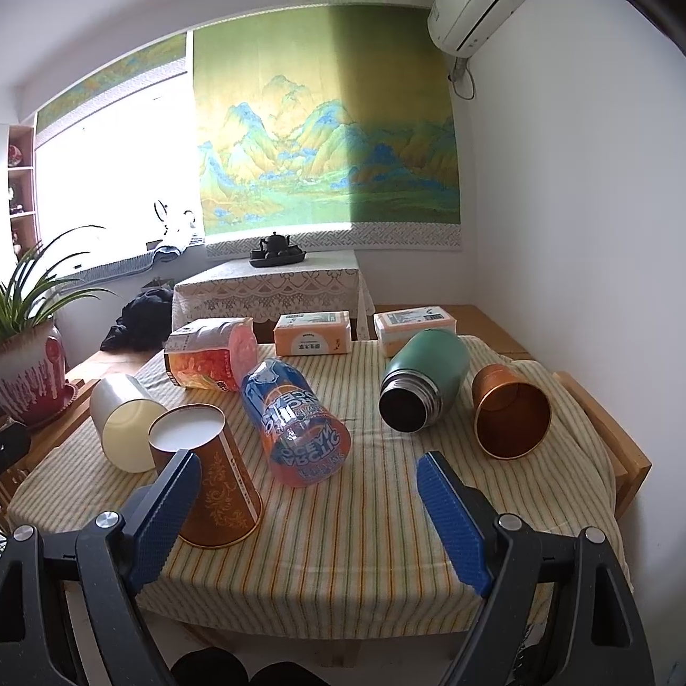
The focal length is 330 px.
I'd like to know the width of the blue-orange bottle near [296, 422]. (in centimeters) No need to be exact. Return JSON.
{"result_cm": 6}

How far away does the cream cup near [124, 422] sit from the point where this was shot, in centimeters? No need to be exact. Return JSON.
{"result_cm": 25}

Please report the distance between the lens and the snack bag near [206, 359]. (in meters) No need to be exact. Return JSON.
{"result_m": 0.36}

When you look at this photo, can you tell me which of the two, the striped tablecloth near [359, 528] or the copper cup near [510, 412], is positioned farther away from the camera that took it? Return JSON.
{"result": "copper cup"}

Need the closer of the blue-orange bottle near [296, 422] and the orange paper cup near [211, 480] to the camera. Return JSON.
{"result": "orange paper cup"}

